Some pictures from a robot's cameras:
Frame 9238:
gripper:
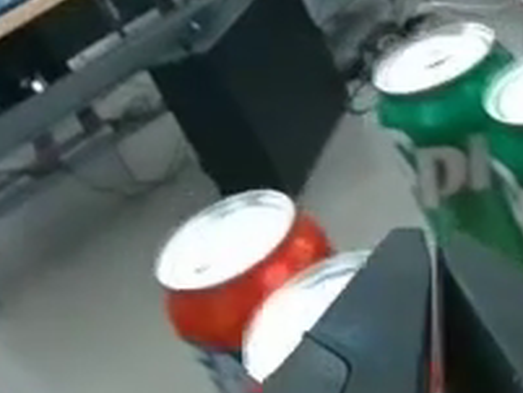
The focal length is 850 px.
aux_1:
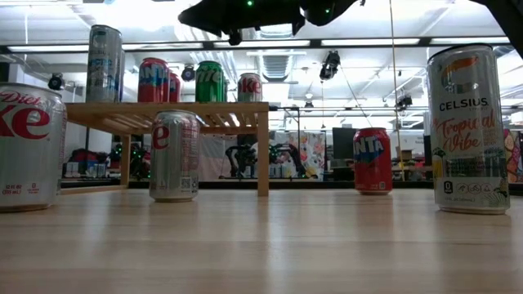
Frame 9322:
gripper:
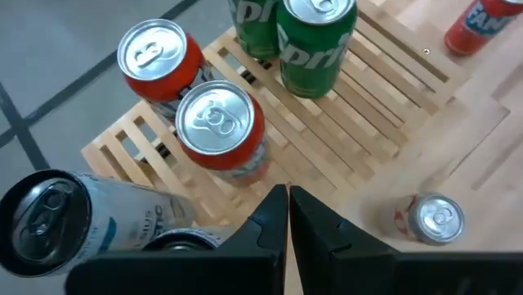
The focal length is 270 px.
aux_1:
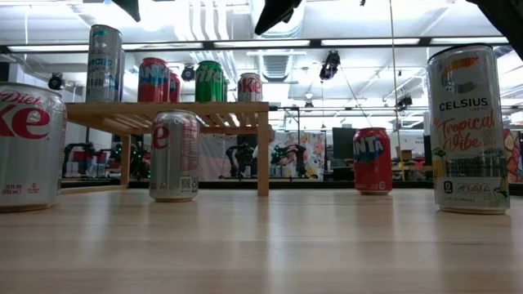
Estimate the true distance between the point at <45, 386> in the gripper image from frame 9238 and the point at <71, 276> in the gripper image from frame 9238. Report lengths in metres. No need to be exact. approx 0.5 metres
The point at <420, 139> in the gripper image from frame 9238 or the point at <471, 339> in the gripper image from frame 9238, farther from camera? The point at <420, 139> in the gripper image from frame 9238 is the farther one.
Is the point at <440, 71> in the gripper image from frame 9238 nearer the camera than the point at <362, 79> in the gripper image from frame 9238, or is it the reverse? The point at <440, 71> in the gripper image from frame 9238, by the look of it.
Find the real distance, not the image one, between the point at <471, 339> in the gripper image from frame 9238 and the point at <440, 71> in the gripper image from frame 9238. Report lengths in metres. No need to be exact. approx 0.3 metres
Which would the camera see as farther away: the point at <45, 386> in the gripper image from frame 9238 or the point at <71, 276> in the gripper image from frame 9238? The point at <71, 276> in the gripper image from frame 9238 is farther.
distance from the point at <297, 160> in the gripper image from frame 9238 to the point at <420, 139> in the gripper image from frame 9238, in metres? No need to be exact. It comes to 2.3 metres.
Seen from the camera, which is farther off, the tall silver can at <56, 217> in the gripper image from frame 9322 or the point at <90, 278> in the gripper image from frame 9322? the tall silver can at <56, 217> in the gripper image from frame 9322
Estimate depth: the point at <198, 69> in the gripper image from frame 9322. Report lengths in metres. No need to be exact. The point at <198, 69> in the gripper image from frame 9322 sits about 0.2 metres away.
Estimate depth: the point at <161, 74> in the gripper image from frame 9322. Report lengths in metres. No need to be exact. About 0.2 metres from the camera.
